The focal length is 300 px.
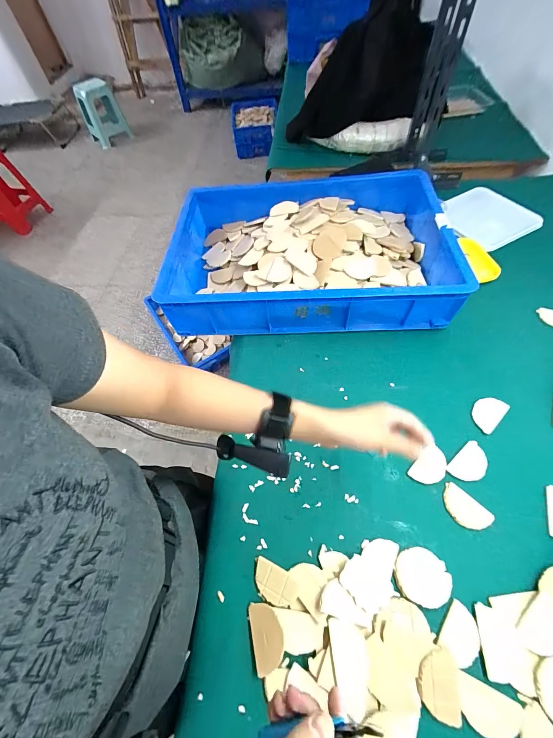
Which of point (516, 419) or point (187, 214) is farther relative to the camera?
point (187, 214)

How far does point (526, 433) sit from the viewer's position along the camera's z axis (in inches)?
19.90

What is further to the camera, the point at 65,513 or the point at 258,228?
the point at 258,228

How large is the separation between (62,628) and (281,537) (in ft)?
1.09

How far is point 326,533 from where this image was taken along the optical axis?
448 millimetres

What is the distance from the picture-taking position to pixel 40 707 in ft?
0.49

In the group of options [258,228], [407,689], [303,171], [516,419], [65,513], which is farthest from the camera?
[303,171]

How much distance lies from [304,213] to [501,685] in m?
0.86

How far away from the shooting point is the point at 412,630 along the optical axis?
0.37 meters

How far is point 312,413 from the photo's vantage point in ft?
1.12

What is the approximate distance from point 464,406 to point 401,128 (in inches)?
37.01

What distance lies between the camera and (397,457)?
494 millimetres

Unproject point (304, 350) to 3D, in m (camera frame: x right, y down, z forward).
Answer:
(0.059, -0.038, 0.627)

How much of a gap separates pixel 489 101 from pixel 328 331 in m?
1.30

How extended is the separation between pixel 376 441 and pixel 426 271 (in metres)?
0.54

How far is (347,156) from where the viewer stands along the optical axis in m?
1.09

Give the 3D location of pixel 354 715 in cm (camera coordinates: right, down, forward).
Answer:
(9.0, 39.6, 34.1)

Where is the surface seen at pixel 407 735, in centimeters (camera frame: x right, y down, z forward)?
(14.7, 41.0, 33.5)

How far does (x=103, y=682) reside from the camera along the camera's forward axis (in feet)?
0.64

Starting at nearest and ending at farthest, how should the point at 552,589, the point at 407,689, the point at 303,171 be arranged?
the point at 407,689, the point at 552,589, the point at 303,171

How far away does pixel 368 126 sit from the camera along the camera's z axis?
1012 mm

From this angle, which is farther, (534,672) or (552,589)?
(552,589)

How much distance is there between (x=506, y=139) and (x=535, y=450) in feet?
4.39
